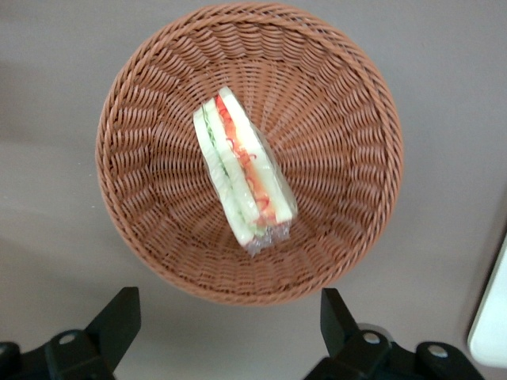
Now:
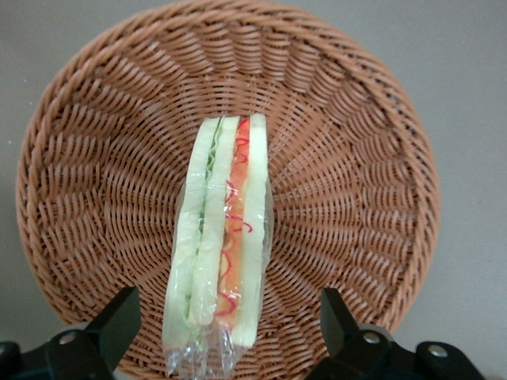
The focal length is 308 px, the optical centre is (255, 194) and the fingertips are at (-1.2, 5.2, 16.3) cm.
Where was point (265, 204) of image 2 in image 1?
[256, 137]
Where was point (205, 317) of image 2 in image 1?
[255, 216]
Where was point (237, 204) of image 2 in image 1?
[239, 147]
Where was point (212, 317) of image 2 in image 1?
[258, 213]
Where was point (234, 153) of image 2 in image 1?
[222, 121]
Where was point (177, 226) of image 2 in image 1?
[212, 180]
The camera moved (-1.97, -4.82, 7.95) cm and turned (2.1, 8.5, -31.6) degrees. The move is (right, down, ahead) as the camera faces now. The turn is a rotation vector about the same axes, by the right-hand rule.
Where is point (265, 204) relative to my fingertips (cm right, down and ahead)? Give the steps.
Match in image 1: (256, 137)
Lens distortion: small
With the camera's turn undone = (256, 137) rotated by (-2.1, -8.5, 31.6) degrees = (239, 145)
Disparity in y = 145 − 204 = -59 px
Pixels from centre = 145 − 194 = -49 px
Depth = (focal length × move down − pixels from centre × move ahead) / disparity = (308 × (-4.82) − (-49) × 7.95) / (-59) = (-1484.56 − (-389.55)) / (-59) = -1095.01 / (-59) = 18.6 cm
Right of the camera = (x − centre x) × depth / focal length = (265 − 255) × 18.6 / 308 = 0.6 cm
Down from the camera = (y − centre y) × depth / focal length = (204 − 194) × 18.6 / 308 = 0.6 cm
Offset = (right, down, depth) − fingertips = (0.6, 0.6, 18.6) − (-1.2, 5.2, 16.3) = (1.8, -4.6, 2.3) cm
Between the fingers? no
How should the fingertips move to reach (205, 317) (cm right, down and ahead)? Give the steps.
Match in image 1: (255, 216)
Lens distortion: small
With the camera's turn undone = (255, 216) rotated by (-2.1, -8.5, 31.6) degrees = (196, 211)
Disparity in y = 211 − 317 = -106 px
Pixels from centre = 211 − 194 = 17 px
Depth = (focal length × move down − pixels from centre × move ahead) / disparity = (308 × (-4.82) − 17 × 7.95) / (-106) = (-1484.56 − 135.15) / (-106) = -1619.71 / (-106) = 15.3 cm
Right of the camera = (x − centre x) × depth / focal length = (205 − 255) × 15.3 / 308 = -2.5 cm
Down from the camera = (y − centre y) × depth / focal length = (317 − 194) × 15.3 / 308 = 6.1 cm
Offset = (right, down, depth) − fingertips = (-2.5, 6.1, 15.3) − (-1.2, 5.2, 16.3) = (-1.3, 0.9, -1.0) cm
Between the fingers? yes
